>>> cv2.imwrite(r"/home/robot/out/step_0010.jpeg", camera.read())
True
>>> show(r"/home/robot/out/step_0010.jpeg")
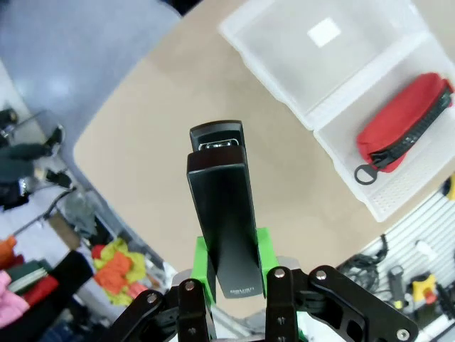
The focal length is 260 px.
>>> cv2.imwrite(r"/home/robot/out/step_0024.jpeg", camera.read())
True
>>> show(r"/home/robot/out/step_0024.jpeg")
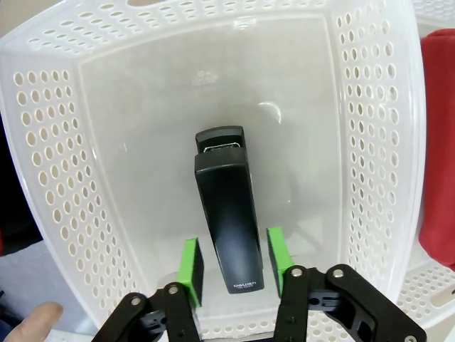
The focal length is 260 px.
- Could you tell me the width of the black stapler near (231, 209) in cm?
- 2.7 centimeters
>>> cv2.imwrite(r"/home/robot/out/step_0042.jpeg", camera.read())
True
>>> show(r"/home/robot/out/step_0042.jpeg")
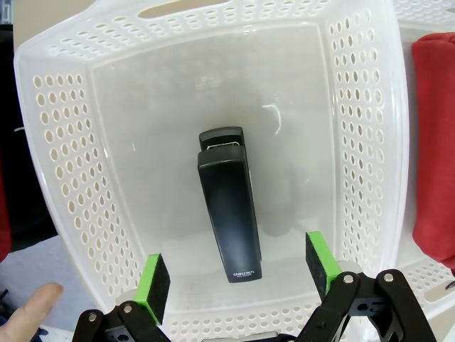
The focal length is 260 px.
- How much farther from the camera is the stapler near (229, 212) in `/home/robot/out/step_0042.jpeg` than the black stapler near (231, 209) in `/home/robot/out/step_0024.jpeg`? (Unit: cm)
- 2.3 centimeters
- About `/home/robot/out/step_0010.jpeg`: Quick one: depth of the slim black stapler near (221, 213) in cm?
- 11.7 centimeters
